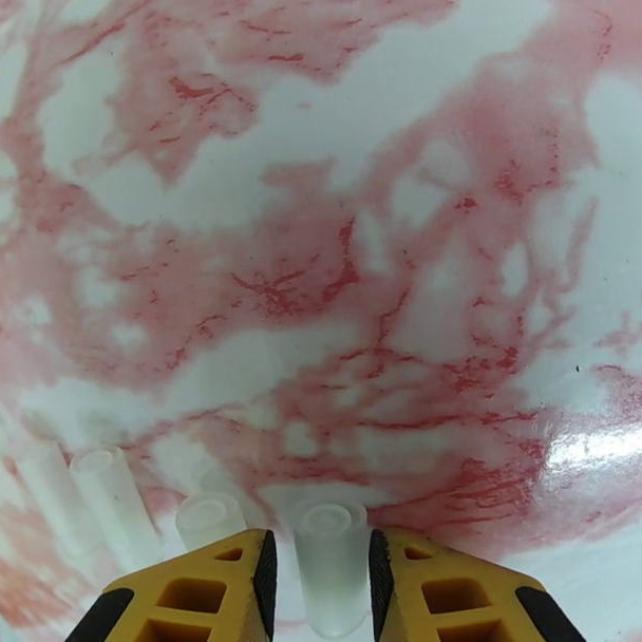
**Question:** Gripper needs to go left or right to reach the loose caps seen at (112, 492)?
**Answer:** left

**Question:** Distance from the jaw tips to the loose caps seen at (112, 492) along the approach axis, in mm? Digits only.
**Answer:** 15

